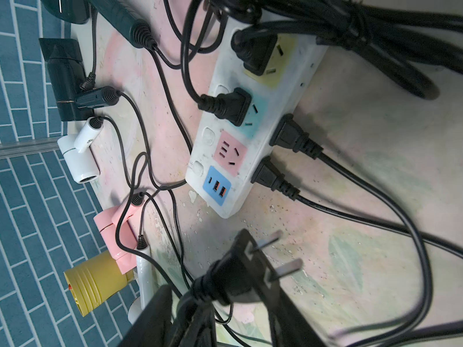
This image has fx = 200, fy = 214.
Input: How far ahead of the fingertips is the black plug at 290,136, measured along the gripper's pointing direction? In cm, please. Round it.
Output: Still 10 centimeters.
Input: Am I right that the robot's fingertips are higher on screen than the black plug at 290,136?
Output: No.
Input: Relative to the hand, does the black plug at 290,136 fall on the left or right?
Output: Pretty sure it's right.
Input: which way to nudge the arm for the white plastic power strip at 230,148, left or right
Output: From what I can see, right.
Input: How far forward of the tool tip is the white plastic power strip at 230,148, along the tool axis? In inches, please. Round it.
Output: Roughly 5 inches ahead of the tips.
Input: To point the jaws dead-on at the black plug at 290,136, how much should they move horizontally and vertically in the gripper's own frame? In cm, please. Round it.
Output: The gripper should go 6 centimeters right and 4 centimeters up.
